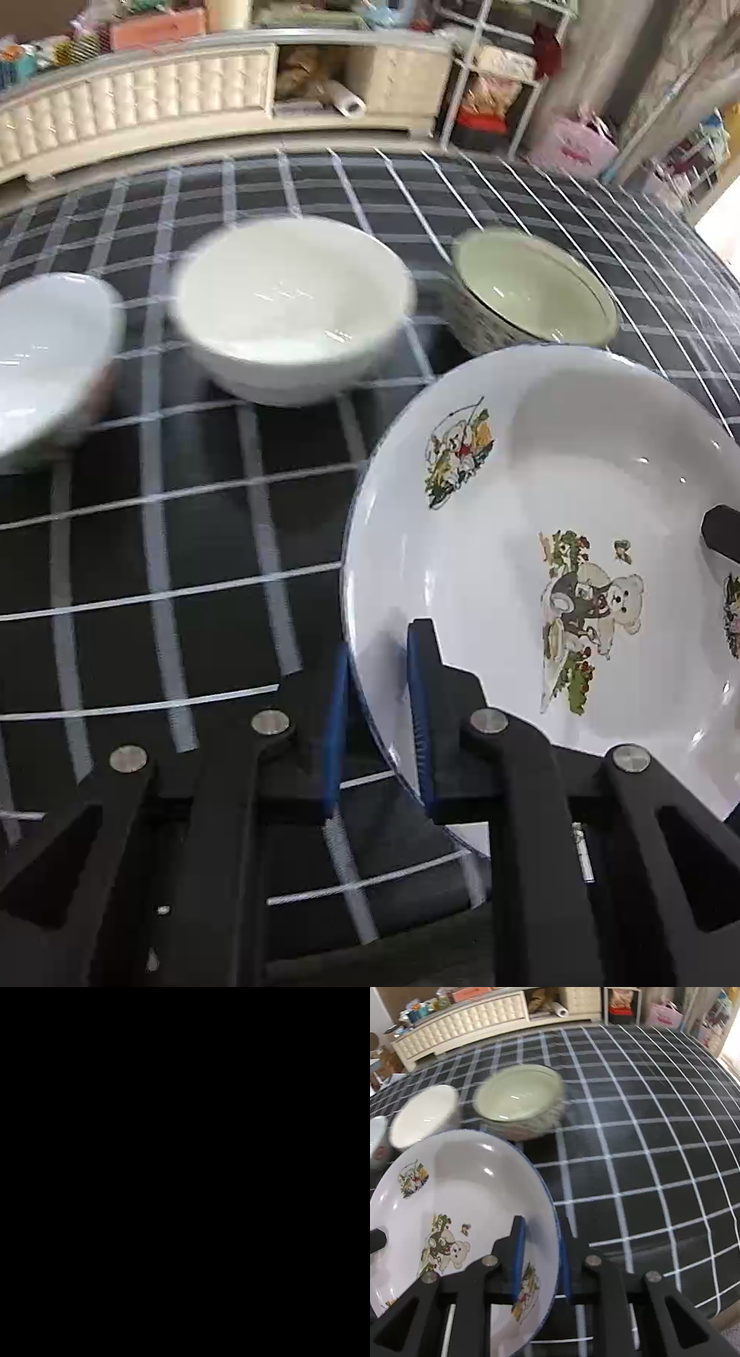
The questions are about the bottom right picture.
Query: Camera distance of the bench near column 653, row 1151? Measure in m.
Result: 0.222 m
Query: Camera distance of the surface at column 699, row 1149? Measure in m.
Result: 0.217 m
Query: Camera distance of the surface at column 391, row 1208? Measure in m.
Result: 0.136 m
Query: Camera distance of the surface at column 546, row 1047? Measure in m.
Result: 0.355 m
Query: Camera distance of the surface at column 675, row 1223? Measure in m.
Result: 0.181 m
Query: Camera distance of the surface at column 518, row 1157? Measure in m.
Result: 0.127 m
